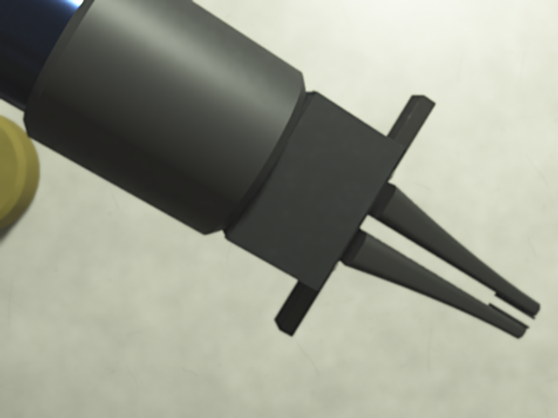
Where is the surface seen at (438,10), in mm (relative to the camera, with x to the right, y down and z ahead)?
(112, -140, 482)

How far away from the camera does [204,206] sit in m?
0.198

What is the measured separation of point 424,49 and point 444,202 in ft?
0.358

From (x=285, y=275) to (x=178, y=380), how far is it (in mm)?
104

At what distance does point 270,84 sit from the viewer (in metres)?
0.195

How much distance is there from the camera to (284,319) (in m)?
0.228

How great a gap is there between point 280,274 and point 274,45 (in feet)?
0.529

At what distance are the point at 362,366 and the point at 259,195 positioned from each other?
30.2cm

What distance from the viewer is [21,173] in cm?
44.4

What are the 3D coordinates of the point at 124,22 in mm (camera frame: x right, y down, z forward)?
(-41, -50, 181)

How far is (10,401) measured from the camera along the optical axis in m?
0.473

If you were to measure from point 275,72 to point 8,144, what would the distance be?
29.9 centimetres

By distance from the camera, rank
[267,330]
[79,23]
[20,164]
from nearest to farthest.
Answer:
[79,23] < [20,164] < [267,330]

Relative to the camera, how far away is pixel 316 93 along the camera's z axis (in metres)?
0.200

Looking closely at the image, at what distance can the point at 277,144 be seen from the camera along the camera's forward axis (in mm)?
192

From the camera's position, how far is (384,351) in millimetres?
476

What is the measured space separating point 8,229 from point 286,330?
314 mm

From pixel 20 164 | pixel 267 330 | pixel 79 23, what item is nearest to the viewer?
pixel 79 23

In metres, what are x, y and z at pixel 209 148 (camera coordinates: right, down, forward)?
(-0.019, -0.017, 0.188)

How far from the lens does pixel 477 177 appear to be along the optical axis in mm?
480

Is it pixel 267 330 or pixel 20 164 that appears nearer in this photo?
pixel 20 164

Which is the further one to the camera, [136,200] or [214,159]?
[136,200]

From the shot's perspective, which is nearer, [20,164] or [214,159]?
[214,159]
